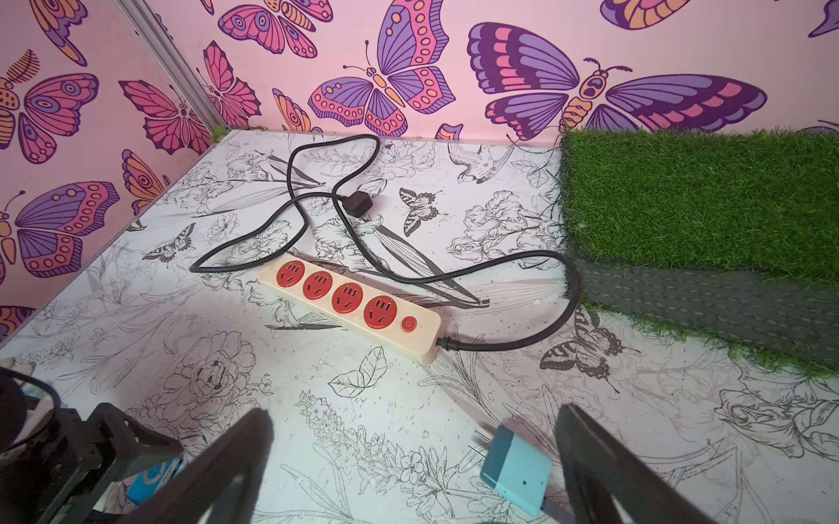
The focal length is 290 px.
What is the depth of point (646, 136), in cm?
40.0
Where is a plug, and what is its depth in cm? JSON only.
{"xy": [517, 468], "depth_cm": 22.7}
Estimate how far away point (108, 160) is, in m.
0.566
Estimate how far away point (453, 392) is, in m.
0.291
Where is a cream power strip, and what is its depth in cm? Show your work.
Position in the image: (403, 326)
Edges: (342, 325), (361, 283)
Size in pixels = sqrt((361 - 342)^2 + (325 - 283)^2) = 46 px
True size: about 4.9 cm
Distance from the camera = focal length * true size / size in pixels = 290 * 4.9 / 46 = 30.9 cm
